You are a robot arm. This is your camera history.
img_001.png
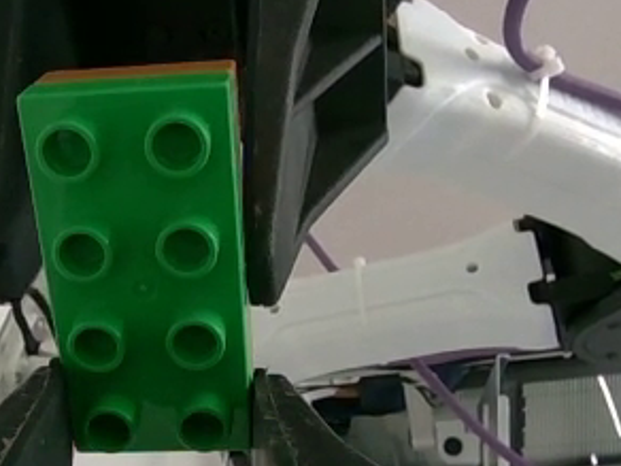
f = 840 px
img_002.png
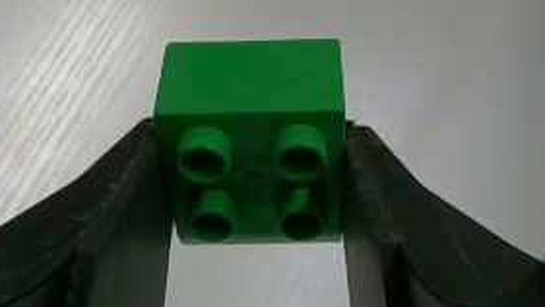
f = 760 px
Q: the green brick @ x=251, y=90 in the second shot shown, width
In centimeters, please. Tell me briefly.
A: Edge to edge, the green brick @ x=251, y=90 in the second shot shown spans 3.1 cm.
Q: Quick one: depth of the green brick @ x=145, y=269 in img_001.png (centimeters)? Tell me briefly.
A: The camera is separated from the green brick @ x=145, y=269 in img_001.png by 13.1 cm.
